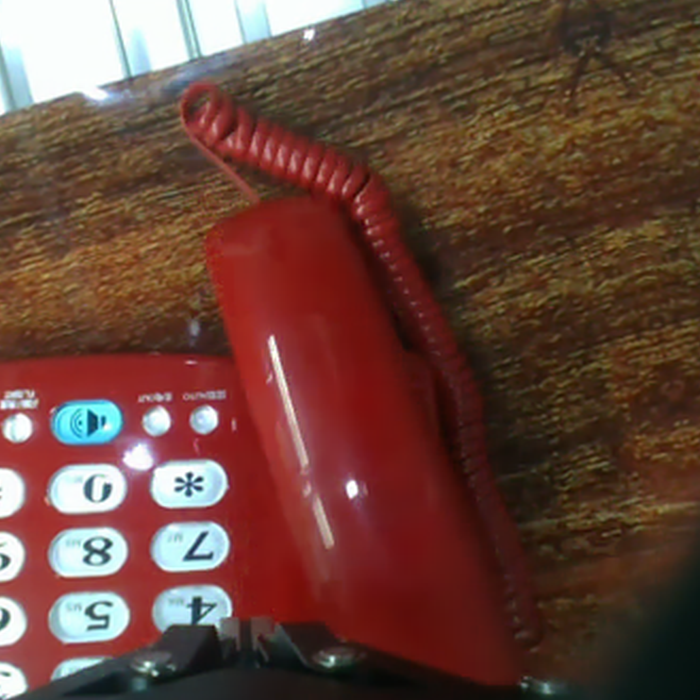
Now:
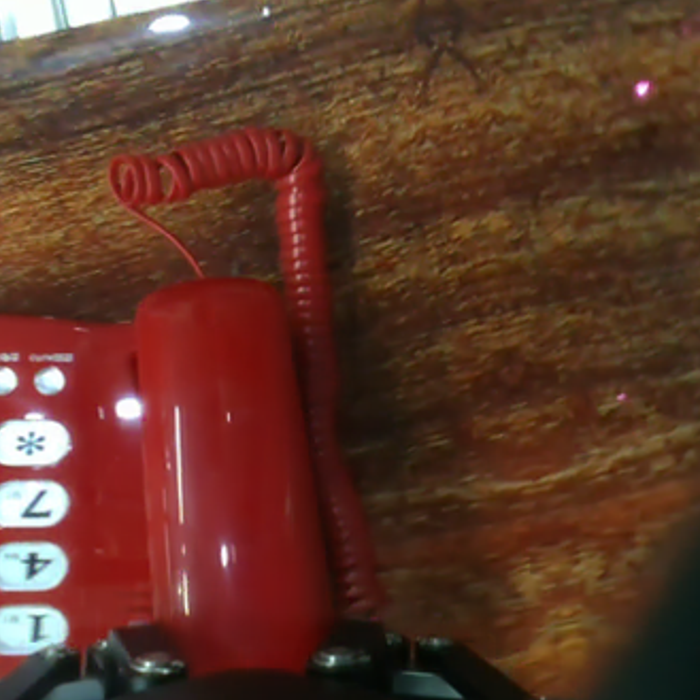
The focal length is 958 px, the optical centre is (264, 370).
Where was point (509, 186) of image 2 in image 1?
[664, 193]
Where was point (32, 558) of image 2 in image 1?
[197, 602]
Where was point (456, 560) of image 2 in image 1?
[621, 586]
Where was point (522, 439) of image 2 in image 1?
[686, 457]
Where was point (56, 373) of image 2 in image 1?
[210, 411]
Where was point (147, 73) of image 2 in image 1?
[284, 98]
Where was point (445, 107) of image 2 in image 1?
[595, 114]
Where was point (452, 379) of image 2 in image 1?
[610, 398]
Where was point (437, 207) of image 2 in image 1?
[589, 219]
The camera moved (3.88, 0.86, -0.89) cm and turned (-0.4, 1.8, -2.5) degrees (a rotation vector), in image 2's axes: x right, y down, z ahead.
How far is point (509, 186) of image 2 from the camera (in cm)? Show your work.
Match in image 1: (664, 193)
Lens distortion: small
With the camera's turn undone = (664, 193) rotated by (0.4, -1.8, 2.5) degrees = (637, 205)
Disparity in x = 637 - 509 = 128 px
Pixels from centre = 637 - 264 = 373 px
Depth = (focal length × move right - pixels from centre × move ahead) / disparity = (958 × 3.88 - 373 × (-0.89)) / 128 = (3717.04 - (-331.97)) / 128 = 4049.01 / 128 = 31.6 cm
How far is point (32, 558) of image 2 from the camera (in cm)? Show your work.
Match in image 1: (197, 602)
Lens distortion: small
With the camera's turn undone = (197, 602) rotated by (0.4, -1.8, 2.5) degrees = (157, 592)
Disparity in x = 157 - 32 = 125 px
Pixels from centre = 157 - 264 = -107 px
Depth = (focal length × move right - pixels from centre × move ahead) / disparity = (958 × 3.88 - (-107) × (-0.89)) / 125 = (3717.04 - 95.23) / 125 = 3621.81 / 125 = 29.0 cm
